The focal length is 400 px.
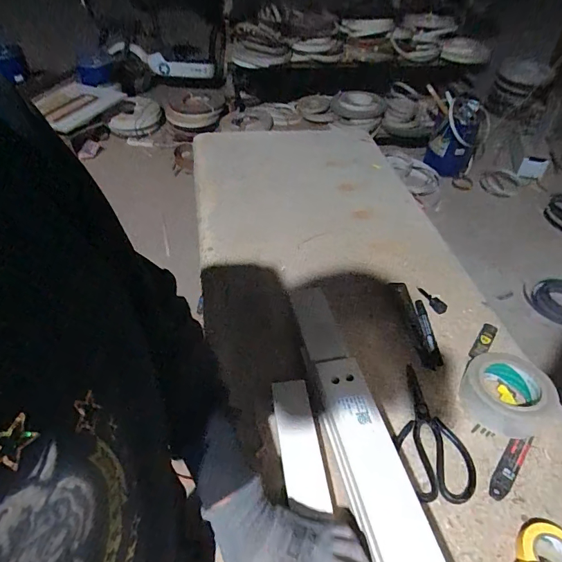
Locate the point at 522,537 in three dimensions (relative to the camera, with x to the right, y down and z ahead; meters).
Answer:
(0.277, 0.295, 0.463)

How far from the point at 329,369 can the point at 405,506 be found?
0.18 meters

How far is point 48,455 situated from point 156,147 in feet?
8.71

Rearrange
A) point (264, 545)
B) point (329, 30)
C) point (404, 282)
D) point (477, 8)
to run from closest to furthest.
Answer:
1. point (264, 545)
2. point (404, 282)
3. point (477, 8)
4. point (329, 30)

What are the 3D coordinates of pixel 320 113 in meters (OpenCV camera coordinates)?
(0.222, -0.950, 2.292)

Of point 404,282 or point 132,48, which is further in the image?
point 132,48

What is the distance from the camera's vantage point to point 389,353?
2.108 feet

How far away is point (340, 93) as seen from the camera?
246.2 cm

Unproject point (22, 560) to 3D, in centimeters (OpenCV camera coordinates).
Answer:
(-14.1, 15.3, 22.1)

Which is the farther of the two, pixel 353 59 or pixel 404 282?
pixel 353 59

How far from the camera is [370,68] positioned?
7.492ft

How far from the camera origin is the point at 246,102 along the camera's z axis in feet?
7.86

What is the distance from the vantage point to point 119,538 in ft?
0.99

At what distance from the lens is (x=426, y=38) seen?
192.9 centimetres

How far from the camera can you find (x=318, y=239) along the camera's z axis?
33.43 inches

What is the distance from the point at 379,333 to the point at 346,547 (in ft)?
1.10

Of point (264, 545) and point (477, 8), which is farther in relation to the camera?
point (477, 8)

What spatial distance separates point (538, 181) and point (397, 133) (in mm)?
892

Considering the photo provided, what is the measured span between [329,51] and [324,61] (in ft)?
0.30

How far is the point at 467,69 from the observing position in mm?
2103

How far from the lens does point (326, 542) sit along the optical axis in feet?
1.31

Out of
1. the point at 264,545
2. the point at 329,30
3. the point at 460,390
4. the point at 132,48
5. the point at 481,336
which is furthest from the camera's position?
the point at 132,48

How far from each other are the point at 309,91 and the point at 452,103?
823mm
